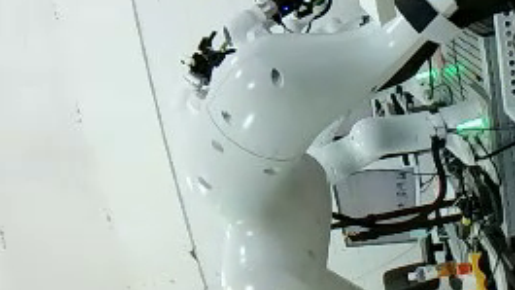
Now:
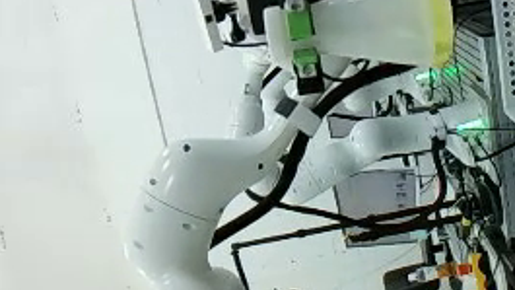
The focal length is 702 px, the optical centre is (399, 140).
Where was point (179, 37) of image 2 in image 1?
[180, 37]
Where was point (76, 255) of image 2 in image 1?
[76, 255]
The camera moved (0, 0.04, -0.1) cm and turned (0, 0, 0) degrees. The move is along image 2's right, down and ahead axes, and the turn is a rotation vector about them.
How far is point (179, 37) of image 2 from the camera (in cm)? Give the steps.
Same point in image 1: (180, 37)
Lens distortion: too large to triangulate
Depth by eye ≈ 401.8 cm
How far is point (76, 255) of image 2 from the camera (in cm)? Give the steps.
Same point in image 1: (76, 255)
Lens distortion: too large to triangulate
Depth by eye ≈ 431.6 cm
